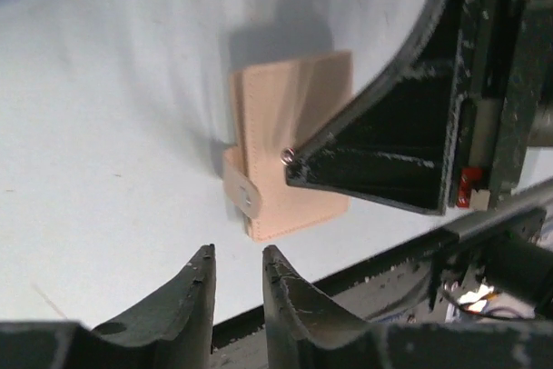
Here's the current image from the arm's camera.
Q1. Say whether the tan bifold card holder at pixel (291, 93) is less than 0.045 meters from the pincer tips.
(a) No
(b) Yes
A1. a

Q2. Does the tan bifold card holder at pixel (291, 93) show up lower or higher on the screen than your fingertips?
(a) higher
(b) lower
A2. a

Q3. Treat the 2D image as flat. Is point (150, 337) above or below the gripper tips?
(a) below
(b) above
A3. a

